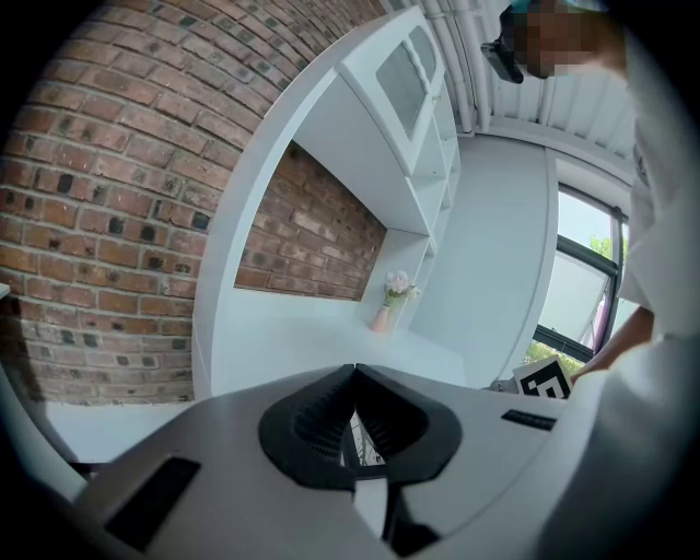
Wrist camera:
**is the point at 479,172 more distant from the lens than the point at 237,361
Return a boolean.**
true

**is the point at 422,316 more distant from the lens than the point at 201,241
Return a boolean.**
true

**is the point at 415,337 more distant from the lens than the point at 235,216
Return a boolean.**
true

